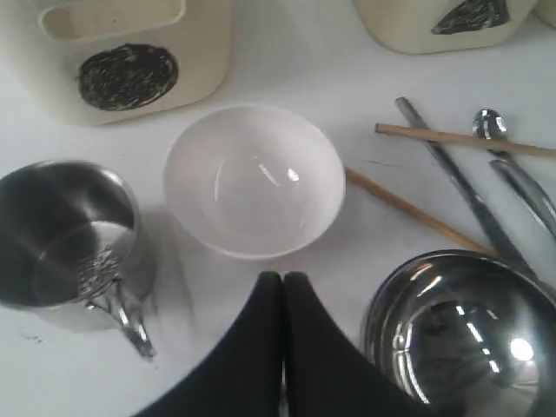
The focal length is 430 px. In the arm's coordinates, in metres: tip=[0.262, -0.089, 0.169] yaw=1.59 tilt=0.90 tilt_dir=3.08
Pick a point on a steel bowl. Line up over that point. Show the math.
Steel bowl: pixel (460, 334)
Where the gripper would land: (251, 378)
Offset right in the picture ≈ 0.114 m
Offset up in the picture ≈ 0.020 m
Picture right, in the arm's axes = (cos(yaw), sin(yaw)) = (cos(1.59), sin(1.59)) = (-0.019, 1.000)
Picture up, in the arm's axes = (-sin(yaw), cos(yaw)) = (-1.000, -0.019)
Move = offset right * picture right + offset up * picture up = 0.114 * (-0.019, 1.000) + 0.020 * (-1.000, -0.019) = (-0.022, 0.114) m
Goal = tip + move = (0.262, -0.089) + (-0.022, 0.114) = (0.240, 0.025) m
Length of the move = sqrt((-0.022)^2 + 0.114^2) = 0.116 m
Lined up already (within 0.02 m)? 0.116 >= 0.02, so no
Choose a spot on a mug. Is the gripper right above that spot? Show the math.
Mug: pixel (70, 235)
Where the gripper would land: (251, 378)
Offset right in the picture ≈ -0.122 m
Offset up in the picture ≈ 0.085 m
Picture right, in the arm's axes = (cos(yaw), sin(yaw)) = (cos(1.59), sin(1.59)) = (-0.019, 1.000)
Picture up, in the arm's axes = (-sin(yaw), cos(yaw)) = (-1.000, -0.019)
Move = offset right * picture right + offset up * picture up = -0.122 * (-0.019, 1.000) + 0.085 * (-1.000, -0.019) = (-0.083, -0.124) m
Goal = tip + move = (0.262, -0.089) + (-0.083, -0.124) = (0.179, -0.213) m
Length of the move = sqrt((-0.083)^2 + (-0.124)^2) = 0.149 m
Lined up (within 0.02 m)? 0.149 >= 0.02, so no
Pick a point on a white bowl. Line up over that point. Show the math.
White bowl: pixel (254, 178)
Where the gripper would land: (251, 378)
Offset right in the picture ≈ -0.002 m
Offset up in the picture ≈ 0.141 m
Picture right, in the arm's axes = (cos(yaw), sin(yaw)) = (cos(1.59), sin(1.59)) = (-0.019, 1.000)
Picture up, in the arm's axes = (-sin(yaw), cos(yaw)) = (-1.000, -0.019)
Move = offset right * picture right + offset up * picture up = -0.002 * (-0.019, 1.000) + 0.141 * (-1.000, -0.019) = (-0.141, -0.005) m
Goal = tip + move = (0.262, -0.089) + (-0.141, -0.005) = (0.121, -0.094) m
Length of the move = sqrt((-0.141)^2 + (-0.005)^2) = 0.141 m
Lined up already (within 0.02 m)? 0.141 >= 0.02, so no
